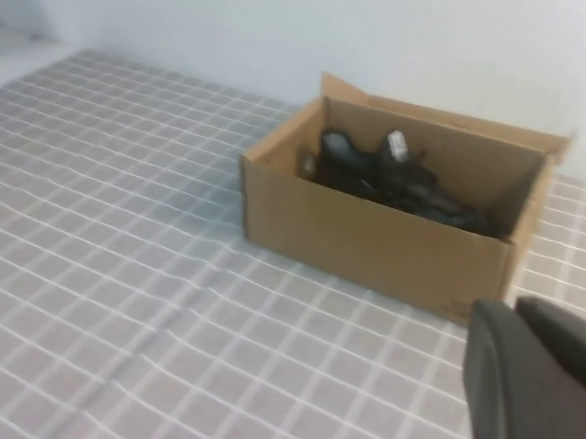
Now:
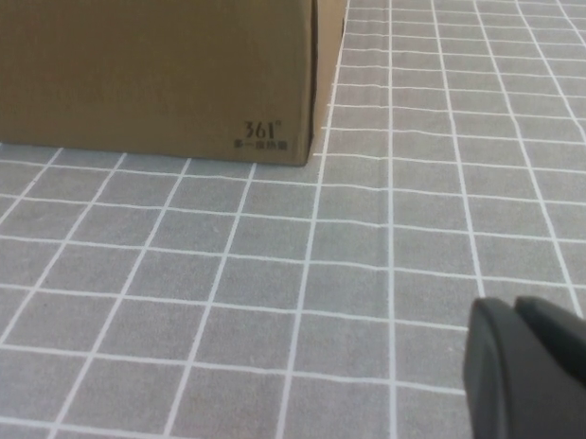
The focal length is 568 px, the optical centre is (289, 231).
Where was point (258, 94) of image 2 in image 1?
[465, 288]
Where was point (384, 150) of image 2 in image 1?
hidden
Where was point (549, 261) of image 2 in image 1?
out of view
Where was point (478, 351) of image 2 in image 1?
on the gripper
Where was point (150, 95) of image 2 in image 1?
[398, 267]
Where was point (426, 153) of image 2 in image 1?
hidden
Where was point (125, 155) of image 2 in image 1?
[371, 292]
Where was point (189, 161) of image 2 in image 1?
[410, 307]
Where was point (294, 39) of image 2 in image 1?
[496, 269]
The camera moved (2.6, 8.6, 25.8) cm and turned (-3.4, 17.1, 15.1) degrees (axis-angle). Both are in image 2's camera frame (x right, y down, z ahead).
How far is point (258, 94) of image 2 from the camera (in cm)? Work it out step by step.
Same point in image 1: (465, 288)
Lens distortion: small
Corrected for the turn = (465, 288) rotated by (3.4, -17.1, -15.1) degrees = (296, 229)
Shift in y = 229 - 94 = 135 px
Pixels from centre = 229 - 231 = -2 px
Depth = (focal length × move down - pixels from centre × move ahead) / shift = (568 × 8.6 - (-2) × 25.8) / 135 = (4884.8 - (-51.6)) / 135 = 4936.4 / 135 = 36.6 cm
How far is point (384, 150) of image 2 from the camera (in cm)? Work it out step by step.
Same point in image 1: hidden, so can't triangulate
Depth by eye ≈ 42.1 cm
